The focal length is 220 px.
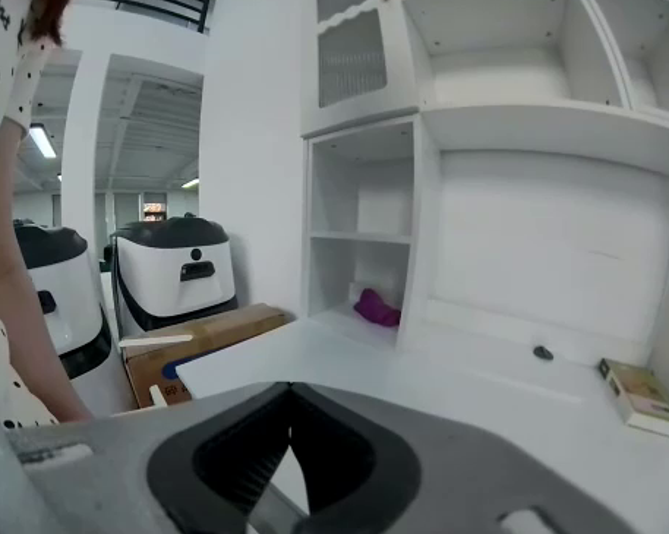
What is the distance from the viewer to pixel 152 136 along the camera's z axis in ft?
7.581

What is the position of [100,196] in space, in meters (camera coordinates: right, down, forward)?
(-5.357, -1.733, 3.298)

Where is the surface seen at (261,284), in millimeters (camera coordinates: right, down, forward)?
(-373, 91, 1087)

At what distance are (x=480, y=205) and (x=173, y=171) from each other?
18.209 feet

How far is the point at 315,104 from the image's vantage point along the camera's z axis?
48.2 centimetres

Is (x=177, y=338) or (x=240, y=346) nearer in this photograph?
(x=240, y=346)

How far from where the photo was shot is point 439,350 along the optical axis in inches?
19.20

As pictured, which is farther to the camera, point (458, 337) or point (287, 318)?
point (287, 318)

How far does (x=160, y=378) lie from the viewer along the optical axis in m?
0.496

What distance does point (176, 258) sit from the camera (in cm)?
74.6

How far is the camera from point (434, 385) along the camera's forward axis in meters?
0.372

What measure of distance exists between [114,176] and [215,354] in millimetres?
5659

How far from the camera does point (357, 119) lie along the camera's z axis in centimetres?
42.9

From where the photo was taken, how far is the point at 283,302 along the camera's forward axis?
1000 mm

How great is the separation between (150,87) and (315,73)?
7.588ft

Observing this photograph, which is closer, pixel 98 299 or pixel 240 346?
pixel 240 346

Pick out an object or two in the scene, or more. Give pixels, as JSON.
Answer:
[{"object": "small book", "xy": [638, 392]}]

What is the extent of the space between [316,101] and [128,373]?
36.32 inches
